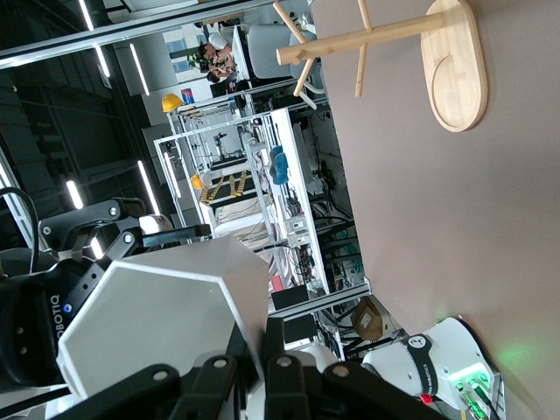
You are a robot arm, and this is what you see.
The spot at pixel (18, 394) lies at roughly 9.3 in from the camera.
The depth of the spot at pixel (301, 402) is 3.5 in.
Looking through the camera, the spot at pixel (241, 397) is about 5.0 in away.
